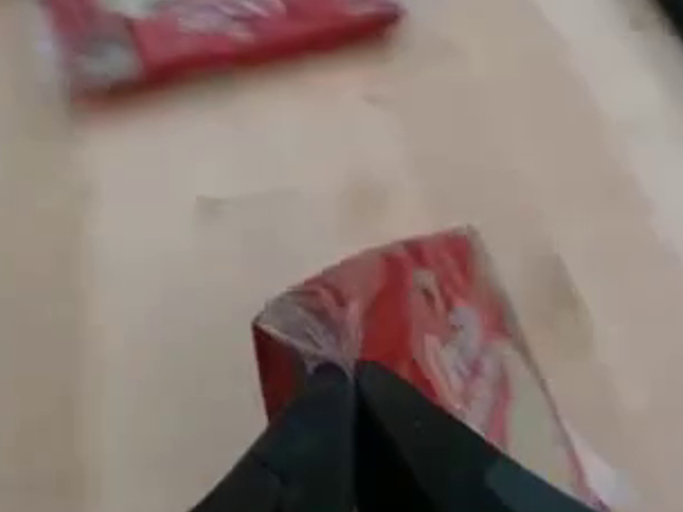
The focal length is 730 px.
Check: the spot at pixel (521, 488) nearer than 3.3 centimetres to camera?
no
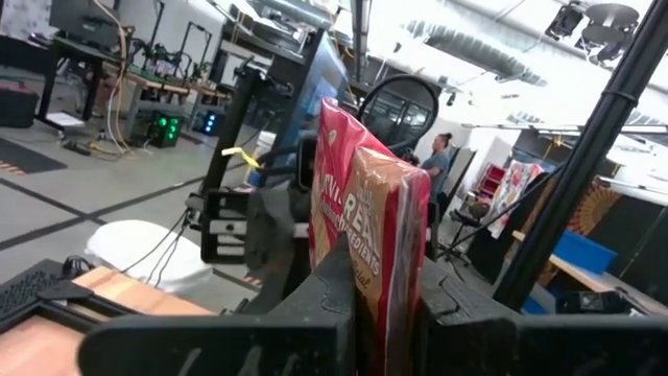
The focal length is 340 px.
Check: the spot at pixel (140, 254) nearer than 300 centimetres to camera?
yes
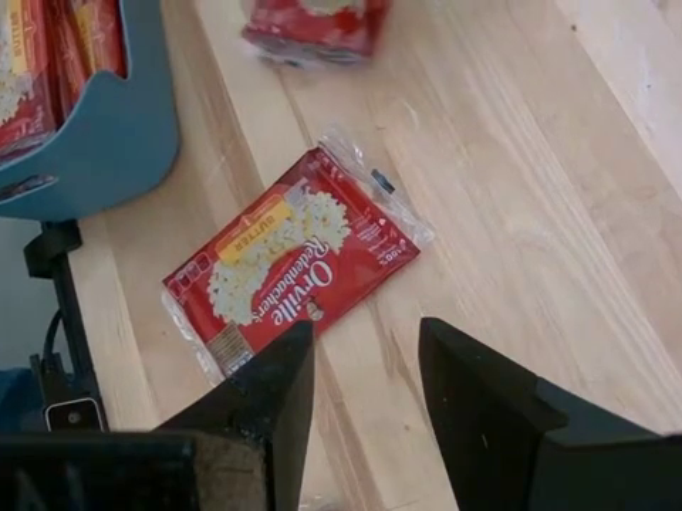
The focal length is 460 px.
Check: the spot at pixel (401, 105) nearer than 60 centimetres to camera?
yes
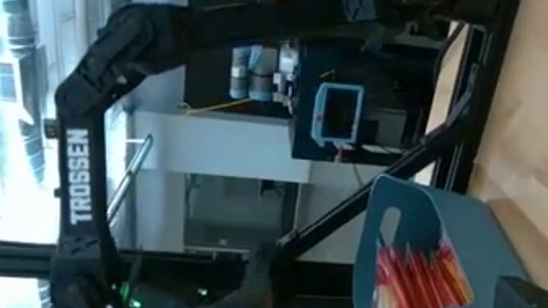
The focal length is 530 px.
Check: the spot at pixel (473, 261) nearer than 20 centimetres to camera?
no
